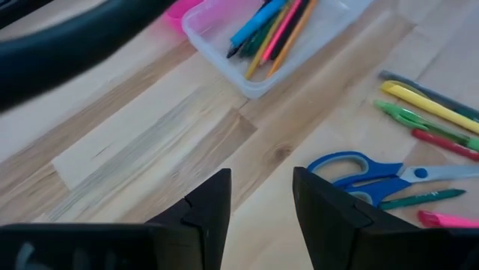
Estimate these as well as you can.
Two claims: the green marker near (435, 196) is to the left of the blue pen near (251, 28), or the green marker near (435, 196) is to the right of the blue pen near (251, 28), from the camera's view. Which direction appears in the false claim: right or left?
Left
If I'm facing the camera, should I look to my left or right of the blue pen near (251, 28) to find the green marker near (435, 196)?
Left
